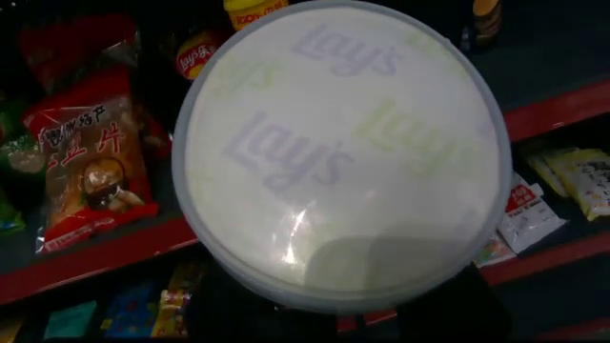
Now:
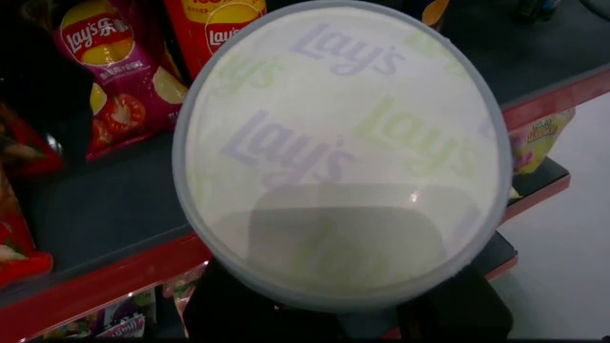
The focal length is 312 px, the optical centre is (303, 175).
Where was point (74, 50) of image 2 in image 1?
[184, 69]
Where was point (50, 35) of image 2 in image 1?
[172, 61]
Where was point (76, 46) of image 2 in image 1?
[185, 66]
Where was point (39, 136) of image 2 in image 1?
[164, 132]
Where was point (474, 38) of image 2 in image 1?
[554, 20]
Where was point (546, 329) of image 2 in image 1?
out of view
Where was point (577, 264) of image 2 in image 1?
out of view
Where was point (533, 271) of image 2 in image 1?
out of view
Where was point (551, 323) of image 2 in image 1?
out of view
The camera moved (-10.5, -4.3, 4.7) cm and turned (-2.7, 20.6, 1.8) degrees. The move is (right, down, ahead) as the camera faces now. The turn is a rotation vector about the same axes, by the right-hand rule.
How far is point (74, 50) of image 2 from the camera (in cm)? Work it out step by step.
In image 1: (184, 69)
Lens distortion: small
With the camera's turn undone = (184, 69) rotated by (2.7, -20.6, -1.8) degrees = (18, 30)
Shift in x = 18 - 74 = -56 px
Pixels from centre = 18 - 303 = -285 px
Depth = (focal length × move right - pixels from centre × move ahead) / shift = (312 × (-10.5) - (-285) × 4.7) / (-56) = (-3276 - (-1339.5)) / (-56) = -1936.5 / (-56) = 34.6 cm
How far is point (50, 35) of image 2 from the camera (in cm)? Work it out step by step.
In image 1: (172, 61)
Lens distortion: small
With the camera's turn undone = (172, 61) rotated by (2.7, -20.6, -1.8) degrees = (-3, 17)
Shift in x = -3 - 50 = -53 px
Pixels from centre = -3 - 303 = -306 px
Depth = (focal length × move right - pixels from centre × move ahead) / shift = (312 × (-10.5) - (-306) × 4.7) / (-53) = (-3276 - (-1438.2)) / (-53) = -1837.8 / (-53) = 34.7 cm
